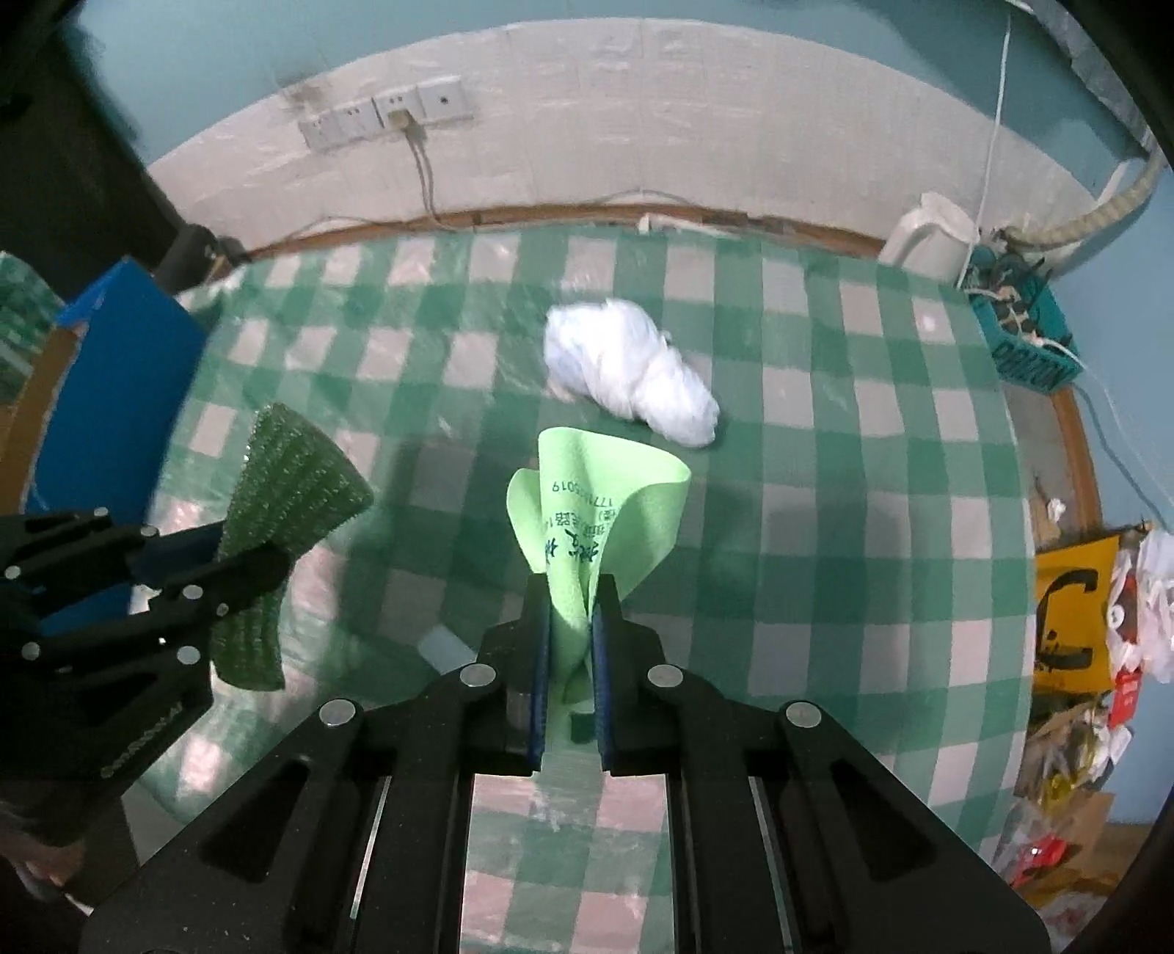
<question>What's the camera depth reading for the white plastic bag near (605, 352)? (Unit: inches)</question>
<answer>7.9 inches</answer>
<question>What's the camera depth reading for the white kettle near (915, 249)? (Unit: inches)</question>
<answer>18.9 inches</answer>
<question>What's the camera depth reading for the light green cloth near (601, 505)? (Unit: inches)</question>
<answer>4.8 inches</answer>
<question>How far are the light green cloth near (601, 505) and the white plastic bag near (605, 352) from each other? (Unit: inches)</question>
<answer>4.0 inches</answer>
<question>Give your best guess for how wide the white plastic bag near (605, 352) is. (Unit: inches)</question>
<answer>1.8 inches</answer>
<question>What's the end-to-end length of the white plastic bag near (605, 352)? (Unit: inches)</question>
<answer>3.7 inches</answer>
